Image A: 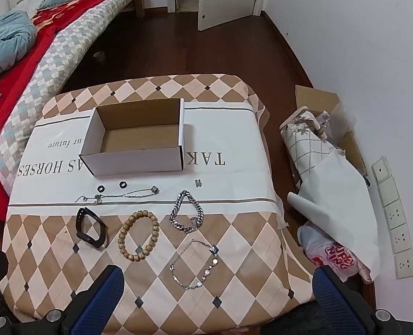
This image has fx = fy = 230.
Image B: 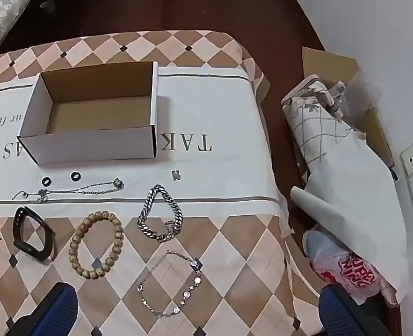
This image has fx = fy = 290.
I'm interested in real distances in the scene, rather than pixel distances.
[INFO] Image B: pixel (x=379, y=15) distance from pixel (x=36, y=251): 1.141 m.
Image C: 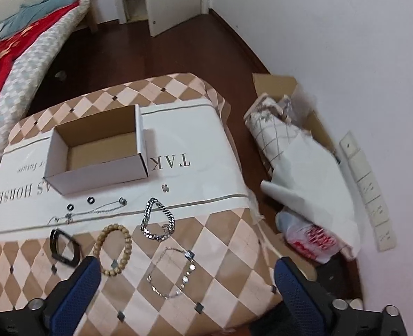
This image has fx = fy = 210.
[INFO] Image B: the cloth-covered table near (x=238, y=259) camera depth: 0.340 m.
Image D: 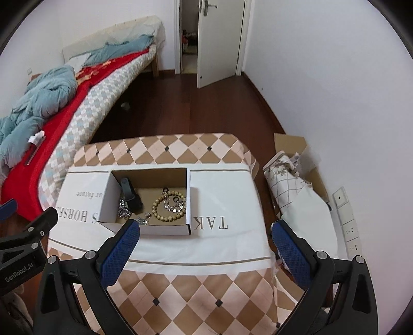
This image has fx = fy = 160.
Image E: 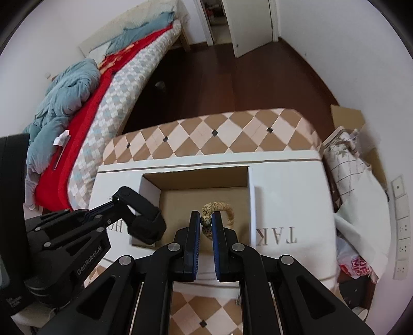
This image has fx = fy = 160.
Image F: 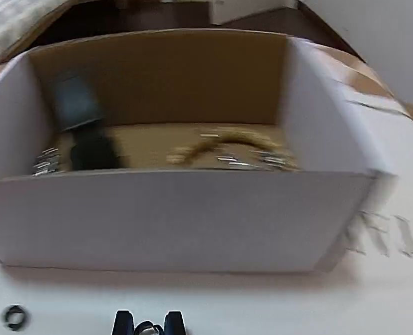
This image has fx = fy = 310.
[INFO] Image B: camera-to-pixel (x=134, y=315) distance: 0.295 m.
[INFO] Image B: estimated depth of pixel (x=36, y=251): 0.289 m.
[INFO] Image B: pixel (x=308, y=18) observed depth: 1.309 m.
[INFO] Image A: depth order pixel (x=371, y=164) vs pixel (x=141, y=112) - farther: Pixel (x=371, y=164).
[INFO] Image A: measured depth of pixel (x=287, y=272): 0.327 m.
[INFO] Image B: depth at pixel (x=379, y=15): 0.775 m.
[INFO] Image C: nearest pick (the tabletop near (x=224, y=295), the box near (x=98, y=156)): The tabletop.
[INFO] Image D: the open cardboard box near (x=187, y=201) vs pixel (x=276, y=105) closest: The open cardboard box near (x=187, y=201).
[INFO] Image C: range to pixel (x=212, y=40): 1.575 m.
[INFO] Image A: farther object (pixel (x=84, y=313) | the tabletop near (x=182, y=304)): The tabletop near (x=182, y=304).
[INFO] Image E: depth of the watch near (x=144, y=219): 0.160 m.
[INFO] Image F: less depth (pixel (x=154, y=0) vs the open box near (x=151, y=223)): The open box near (x=151, y=223).
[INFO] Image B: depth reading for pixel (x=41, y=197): 0.349 m.
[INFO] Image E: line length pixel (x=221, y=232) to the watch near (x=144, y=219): 0.104 m.
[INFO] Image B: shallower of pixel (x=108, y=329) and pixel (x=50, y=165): Pixel (x=108, y=329).
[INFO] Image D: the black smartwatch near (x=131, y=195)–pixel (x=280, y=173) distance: 0.660 m.
